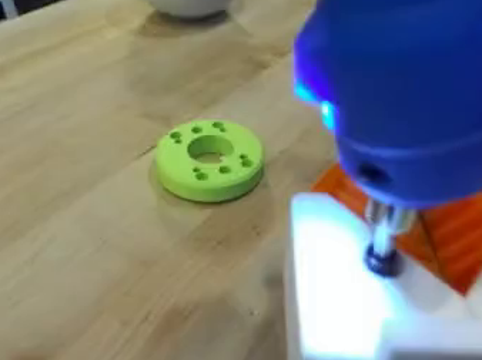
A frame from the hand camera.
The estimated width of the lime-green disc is 8 centimeters.
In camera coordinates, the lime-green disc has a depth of 44 centimeters.
